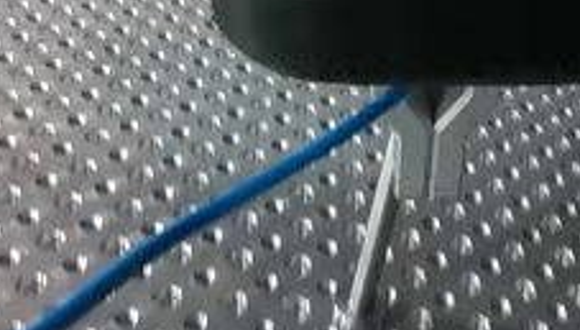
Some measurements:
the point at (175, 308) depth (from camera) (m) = 0.244
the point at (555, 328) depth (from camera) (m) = 0.255
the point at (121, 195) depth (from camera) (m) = 0.284
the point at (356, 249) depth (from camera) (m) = 0.275
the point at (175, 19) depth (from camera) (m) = 0.401
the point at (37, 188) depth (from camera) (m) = 0.282
